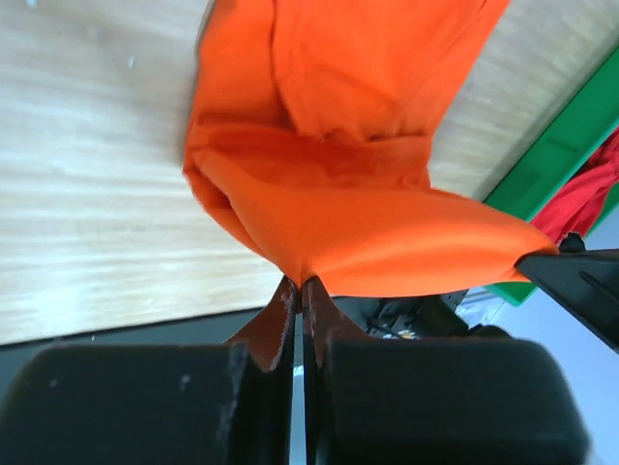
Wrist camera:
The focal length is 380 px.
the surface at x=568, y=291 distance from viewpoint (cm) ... 25
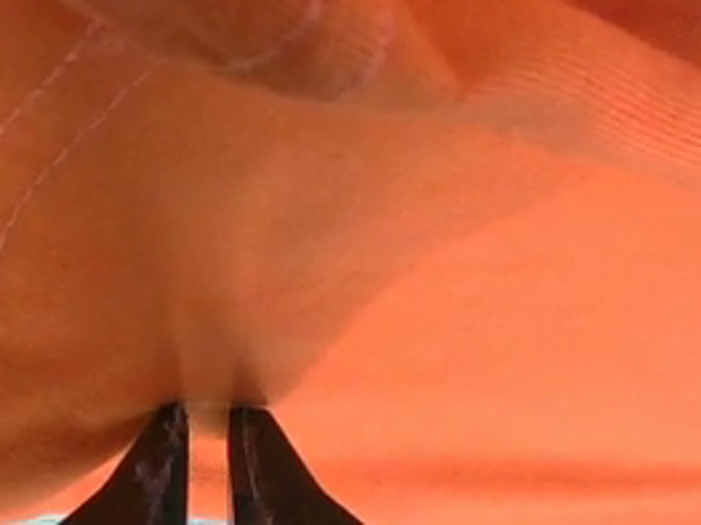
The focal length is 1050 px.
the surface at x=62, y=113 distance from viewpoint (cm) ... 10
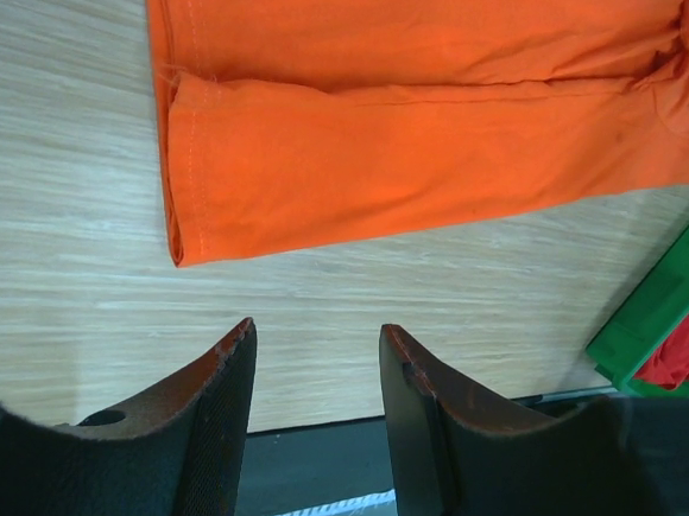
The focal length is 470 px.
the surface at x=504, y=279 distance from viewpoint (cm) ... 44
